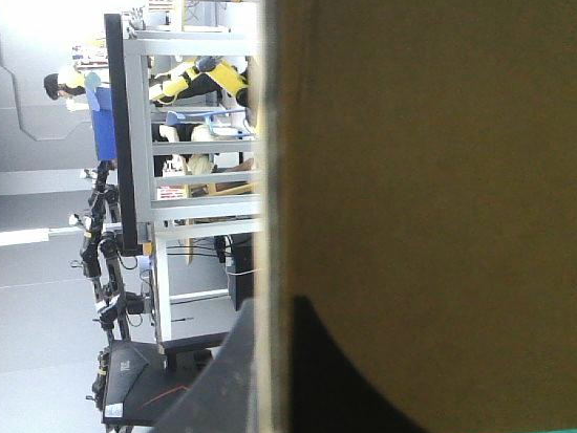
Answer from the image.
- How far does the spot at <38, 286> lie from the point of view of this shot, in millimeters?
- Roughly 3516 millimeters
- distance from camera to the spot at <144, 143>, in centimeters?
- Roughly 174.6 centimeters
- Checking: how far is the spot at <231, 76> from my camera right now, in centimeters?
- Roughly 271.4 centimeters
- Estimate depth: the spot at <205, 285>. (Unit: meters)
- Roughly 3.145 meters
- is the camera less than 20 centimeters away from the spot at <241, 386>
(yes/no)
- Yes
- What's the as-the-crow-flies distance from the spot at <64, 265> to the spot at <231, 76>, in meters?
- Roughly 2.019 meters
